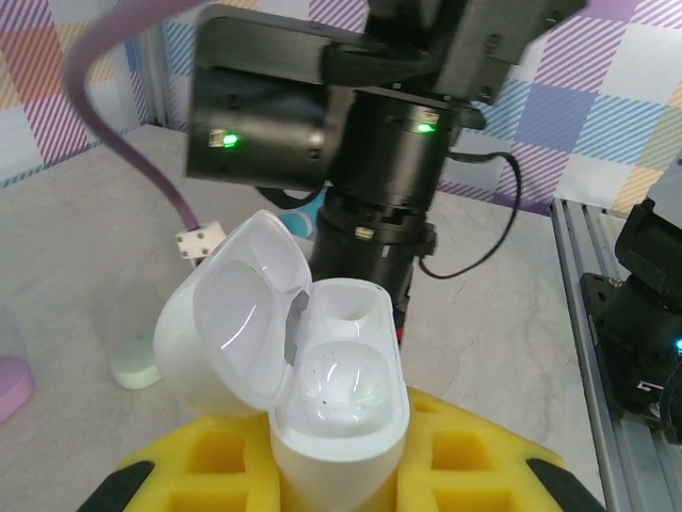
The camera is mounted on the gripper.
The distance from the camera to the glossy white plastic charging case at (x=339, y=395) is 2.6 in.
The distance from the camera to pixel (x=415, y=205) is 7.8 in.
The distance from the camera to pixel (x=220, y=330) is 2.2 in.
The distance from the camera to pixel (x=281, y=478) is 2.3 in.
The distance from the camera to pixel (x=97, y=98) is 27.1 in.
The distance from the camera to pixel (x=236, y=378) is 2.1 in.
